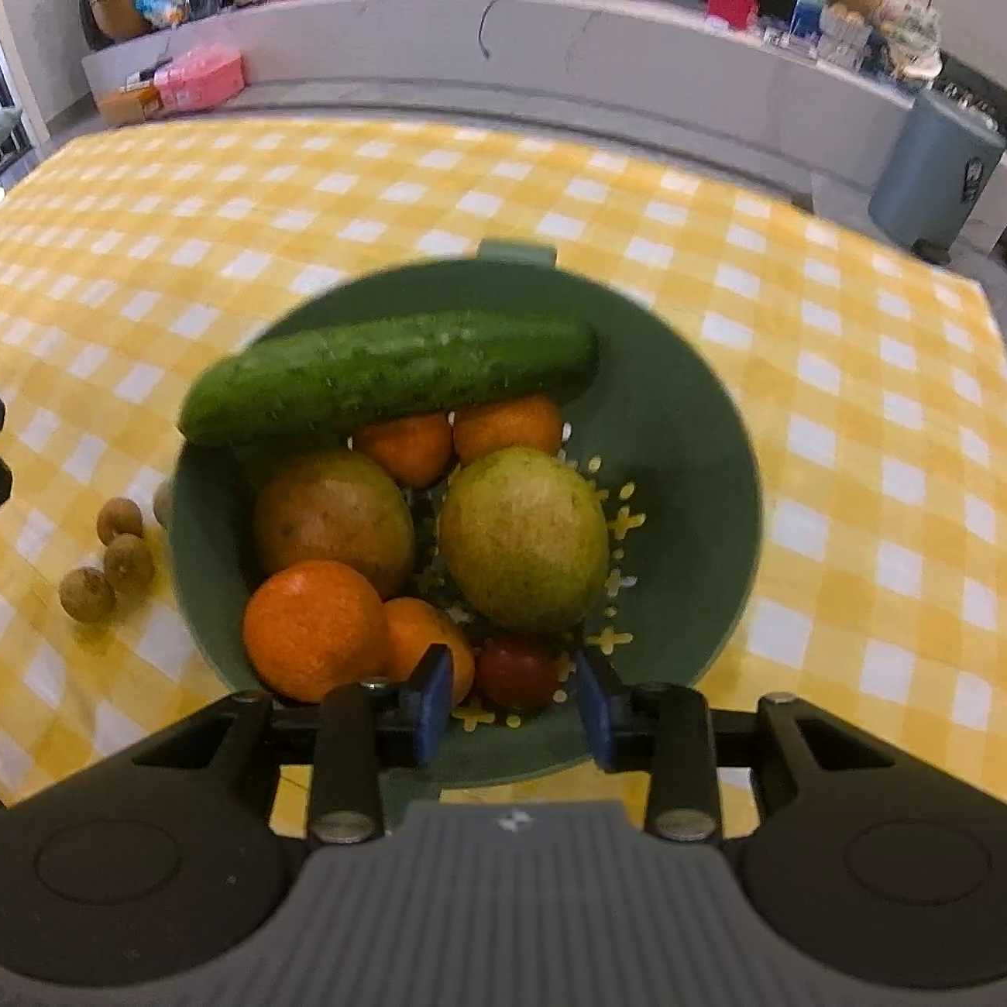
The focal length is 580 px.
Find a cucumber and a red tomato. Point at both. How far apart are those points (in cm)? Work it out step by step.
Cucumber: at (341, 379), depth ≈ 18.0 cm
Red tomato: at (517, 672), depth ≈ 19.6 cm
Gap in the image plane ≈ 11.4 cm
Depth gap = 19.6 − 18.0 = 1.6 cm
Distance = √(gap in the image plane² + depth gap²) = √(11.4² + 1.6²) = 11.5 cm
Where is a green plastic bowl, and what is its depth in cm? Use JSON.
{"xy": [664, 427], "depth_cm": 22.1}
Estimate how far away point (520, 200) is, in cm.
37.3
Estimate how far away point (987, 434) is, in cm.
29.4
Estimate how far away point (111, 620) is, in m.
0.229
